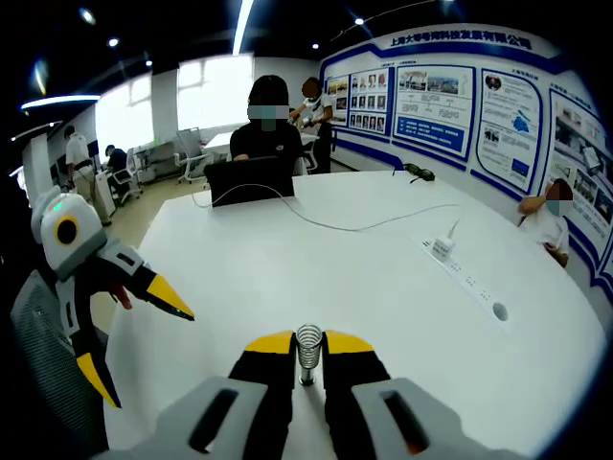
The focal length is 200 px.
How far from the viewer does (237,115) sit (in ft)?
11.769

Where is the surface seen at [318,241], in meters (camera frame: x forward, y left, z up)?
(0.370, -0.016, -0.009)

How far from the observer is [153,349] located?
0.543ft

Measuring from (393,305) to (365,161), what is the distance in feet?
10.925

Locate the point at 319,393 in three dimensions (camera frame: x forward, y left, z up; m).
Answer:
(0.154, -0.009, -0.153)

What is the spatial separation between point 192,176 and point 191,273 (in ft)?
6.622

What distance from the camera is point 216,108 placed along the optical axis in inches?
130.65

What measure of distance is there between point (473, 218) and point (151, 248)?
0.877 metres

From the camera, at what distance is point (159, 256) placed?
0.315m

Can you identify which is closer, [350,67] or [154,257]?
[154,257]

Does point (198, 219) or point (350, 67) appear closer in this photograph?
point (198, 219)

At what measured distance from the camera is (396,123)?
225.8 cm

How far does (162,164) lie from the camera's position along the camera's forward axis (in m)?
3.264

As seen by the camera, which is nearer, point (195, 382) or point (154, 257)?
point (195, 382)

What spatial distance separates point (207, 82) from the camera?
2892 millimetres

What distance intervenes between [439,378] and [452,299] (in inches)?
5.37

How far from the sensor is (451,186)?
75.6cm

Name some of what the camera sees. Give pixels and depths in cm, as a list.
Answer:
- spring (308, 341): 11.0 cm
